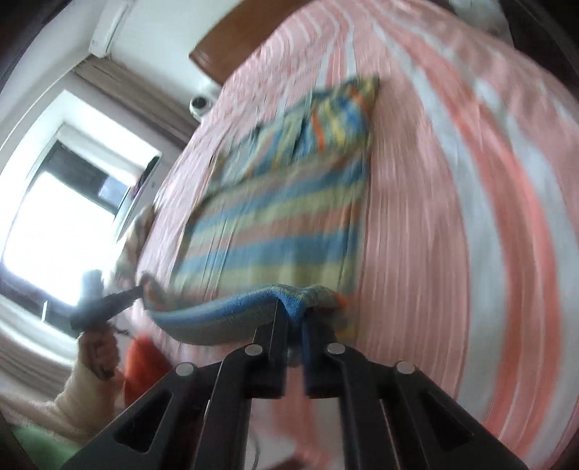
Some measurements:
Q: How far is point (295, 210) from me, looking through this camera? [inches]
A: Approximately 9.1 in.
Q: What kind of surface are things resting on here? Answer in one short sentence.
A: They rest on a surface covered with a pink and white striped sheet.
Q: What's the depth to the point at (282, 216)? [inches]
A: Approximately 9.5 in.
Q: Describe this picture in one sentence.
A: A black gripper reaches toward a multicoloured striped cloth spread on a pink and white striped cover, with a person's hand holding a dark tool at the left near a bright window.
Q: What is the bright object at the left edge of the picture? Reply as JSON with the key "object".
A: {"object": "window"}
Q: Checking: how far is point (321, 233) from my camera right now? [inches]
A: Approximately 7.7 in.
